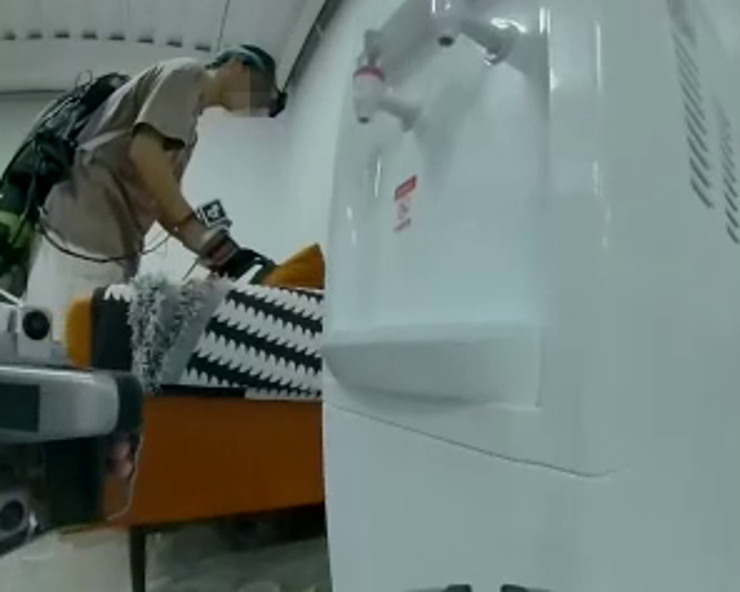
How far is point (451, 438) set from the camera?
17.6 cm

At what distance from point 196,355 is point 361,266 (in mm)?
384

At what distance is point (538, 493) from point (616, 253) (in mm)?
100

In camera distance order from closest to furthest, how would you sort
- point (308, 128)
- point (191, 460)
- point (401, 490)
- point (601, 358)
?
point (601, 358), point (401, 490), point (191, 460), point (308, 128)

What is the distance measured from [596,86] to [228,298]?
2.053 feet

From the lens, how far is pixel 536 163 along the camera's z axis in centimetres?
18.8

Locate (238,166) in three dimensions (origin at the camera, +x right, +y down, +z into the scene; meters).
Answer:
(-0.998, -0.984, 2.996)

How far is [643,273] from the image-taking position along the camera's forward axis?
0.13 metres

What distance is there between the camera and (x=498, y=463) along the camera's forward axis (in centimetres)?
14.6

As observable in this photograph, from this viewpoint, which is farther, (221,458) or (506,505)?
(221,458)

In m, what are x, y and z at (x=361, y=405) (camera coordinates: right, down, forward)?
(-0.009, 0.081, 0.280)

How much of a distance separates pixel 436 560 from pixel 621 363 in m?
0.16

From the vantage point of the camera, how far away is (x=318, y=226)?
1.79 m

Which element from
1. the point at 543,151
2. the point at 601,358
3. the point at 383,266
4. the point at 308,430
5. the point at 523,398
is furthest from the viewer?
the point at 308,430

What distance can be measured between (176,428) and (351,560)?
0.43 meters

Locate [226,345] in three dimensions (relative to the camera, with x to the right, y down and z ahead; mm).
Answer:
(-235, 73, 630)

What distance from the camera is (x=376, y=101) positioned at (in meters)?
0.31

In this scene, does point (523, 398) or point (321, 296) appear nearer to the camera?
point (523, 398)

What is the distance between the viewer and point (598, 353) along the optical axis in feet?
0.38

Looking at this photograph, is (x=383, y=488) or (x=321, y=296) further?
(x=321, y=296)

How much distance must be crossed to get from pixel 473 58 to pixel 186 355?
0.56 meters

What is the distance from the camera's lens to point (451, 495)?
17.5 centimetres

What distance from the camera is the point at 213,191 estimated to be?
9.469 ft
